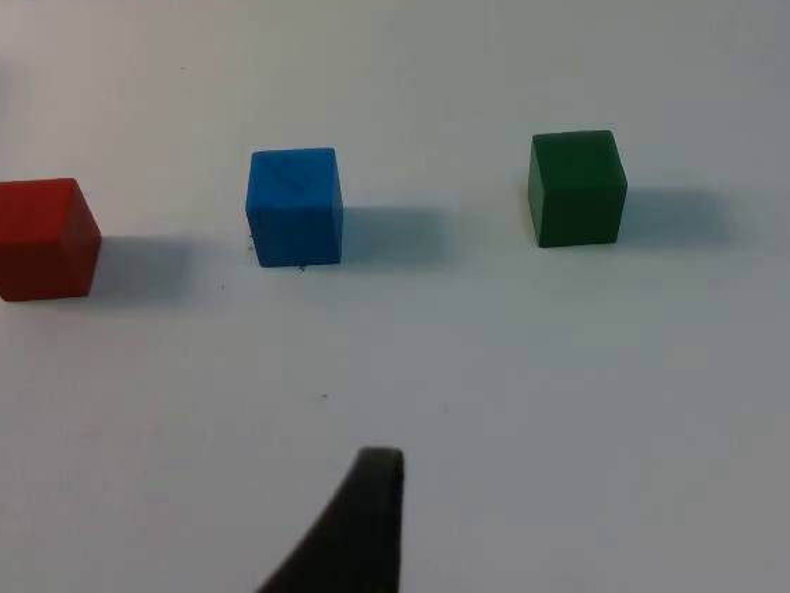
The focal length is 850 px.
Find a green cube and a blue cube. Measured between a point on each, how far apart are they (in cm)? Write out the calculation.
Green cube: pixel (576, 175), depth ≈ 49.4 cm
Blue cube: pixel (293, 201), depth ≈ 48.2 cm
Offset in the image plane ≈ 16.2 cm
Depth offset = 49.4 - 48.2 = 1.2 cm
Distance = √(offset in the image plane² + depth offset²) = √(16.2² + 1.2²) = 16.2 cm
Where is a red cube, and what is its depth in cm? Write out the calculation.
Pixel: (44, 232)
Edges: (45, 180), (45, 297)
Size in pixels = 297 - 180 = 117 px
Physical size ≈ 6.8 cm
Depth = focal length · physical size / size in pixels = 850 · 6.8 / 117 = 49.4 cm
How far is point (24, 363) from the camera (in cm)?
47.5
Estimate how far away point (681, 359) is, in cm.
46.7
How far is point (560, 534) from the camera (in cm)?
40.3
